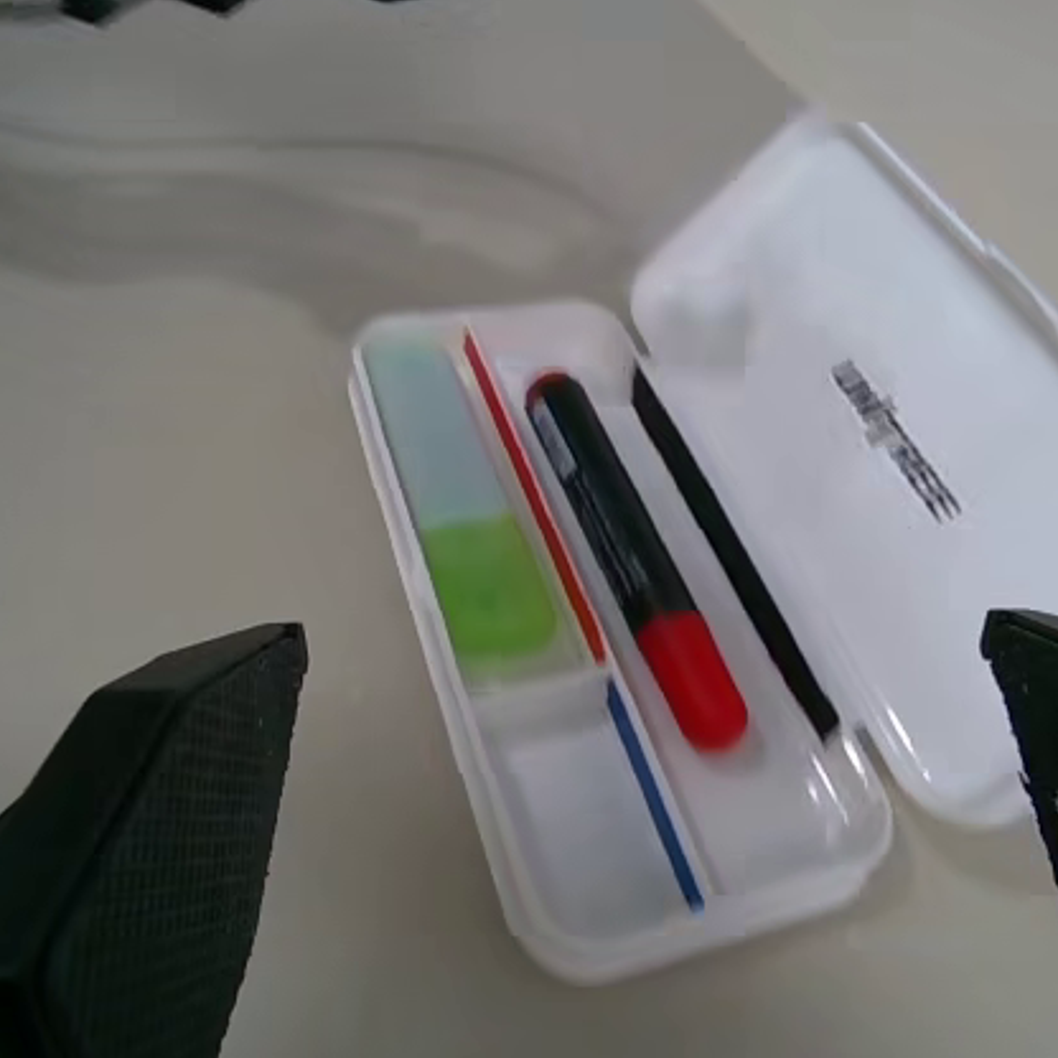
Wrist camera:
To grasp the green marker @ (489, 581), the gripper must open about 1.0 inches.
Width-wise, the red marker @ (652, 596) comes in at 0.6 inches.
Seen from the camera, the green marker @ (489, 581) lies at a depth of 9.9 inches.
